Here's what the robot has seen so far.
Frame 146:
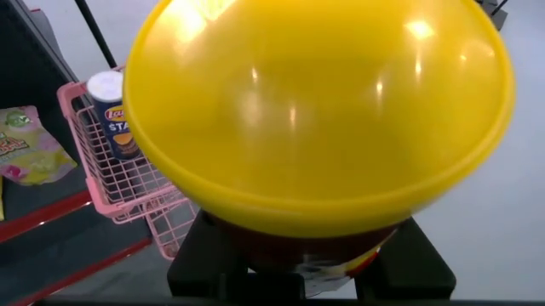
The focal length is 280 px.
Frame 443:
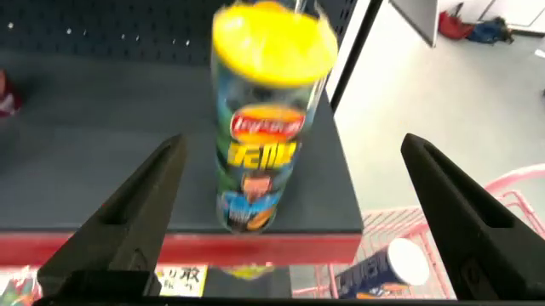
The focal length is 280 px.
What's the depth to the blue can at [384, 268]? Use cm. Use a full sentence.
The depth at the blue can at [384, 268] is 43.2 centimetres.
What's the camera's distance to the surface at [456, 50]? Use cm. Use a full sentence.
The surface at [456, 50] has a depth from the camera of 254.9 centimetres.
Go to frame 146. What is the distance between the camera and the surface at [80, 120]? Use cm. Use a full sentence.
The z-distance from the camera to the surface at [80, 120] is 58.7 centimetres.
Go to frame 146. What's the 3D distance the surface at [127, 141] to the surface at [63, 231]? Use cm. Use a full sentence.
The vector from the surface at [127, 141] to the surface at [63, 231] has a length of 66.4 centimetres.
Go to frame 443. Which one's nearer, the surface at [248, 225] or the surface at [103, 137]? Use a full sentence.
Measured from the camera, the closer of the surface at [248, 225] and the surface at [103, 137] is the surface at [248, 225].
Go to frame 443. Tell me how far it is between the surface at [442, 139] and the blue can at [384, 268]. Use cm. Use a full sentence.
The vector from the surface at [442, 139] to the blue can at [384, 268] has a length of 171.0 centimetres.
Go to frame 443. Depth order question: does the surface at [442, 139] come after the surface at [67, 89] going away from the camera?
yep
